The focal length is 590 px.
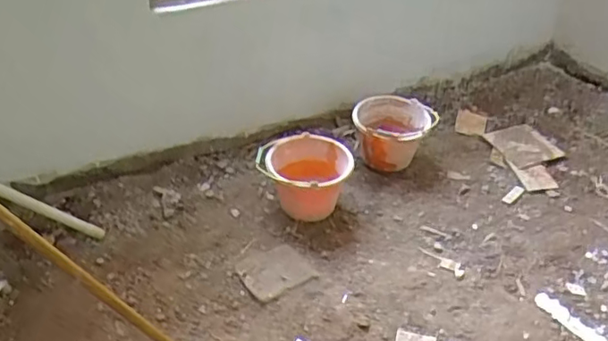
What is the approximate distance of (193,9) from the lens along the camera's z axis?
2.03 metres

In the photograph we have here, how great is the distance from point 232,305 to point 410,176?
823 mm

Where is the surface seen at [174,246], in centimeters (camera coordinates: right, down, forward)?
(-40.5, 24.0, 183.4)

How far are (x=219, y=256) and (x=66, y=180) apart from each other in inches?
24.72

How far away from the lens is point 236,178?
2.08 meters

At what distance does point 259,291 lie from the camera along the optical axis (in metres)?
1.68

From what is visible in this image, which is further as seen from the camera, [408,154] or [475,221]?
[408,154]

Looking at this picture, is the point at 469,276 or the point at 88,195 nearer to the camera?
the point at 469,276

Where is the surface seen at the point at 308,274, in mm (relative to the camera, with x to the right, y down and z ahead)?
(15, 308, 1732)

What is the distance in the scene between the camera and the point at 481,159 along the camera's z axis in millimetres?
2173

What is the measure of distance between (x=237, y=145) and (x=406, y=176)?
0.63m

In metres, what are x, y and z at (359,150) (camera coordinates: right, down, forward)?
(0.203, -0.073, 2.124)

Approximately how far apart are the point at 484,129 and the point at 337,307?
1.03 m

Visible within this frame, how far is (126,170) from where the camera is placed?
2.07 metres

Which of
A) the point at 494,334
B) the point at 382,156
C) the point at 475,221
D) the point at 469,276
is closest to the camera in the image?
the point at 494,334

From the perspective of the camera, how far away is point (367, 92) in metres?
2.95

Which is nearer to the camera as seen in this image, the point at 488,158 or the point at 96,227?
the point at 96,227

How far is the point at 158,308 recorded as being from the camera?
1657 mm

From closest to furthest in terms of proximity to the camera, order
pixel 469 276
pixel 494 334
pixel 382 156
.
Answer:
1. pixel 494 334
2. pixel 469 276
3. pixel 382 156

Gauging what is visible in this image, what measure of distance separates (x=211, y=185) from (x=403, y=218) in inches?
26.50

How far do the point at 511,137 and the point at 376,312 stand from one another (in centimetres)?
98.5

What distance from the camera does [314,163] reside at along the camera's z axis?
6.246 feet

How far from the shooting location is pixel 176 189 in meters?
2.05
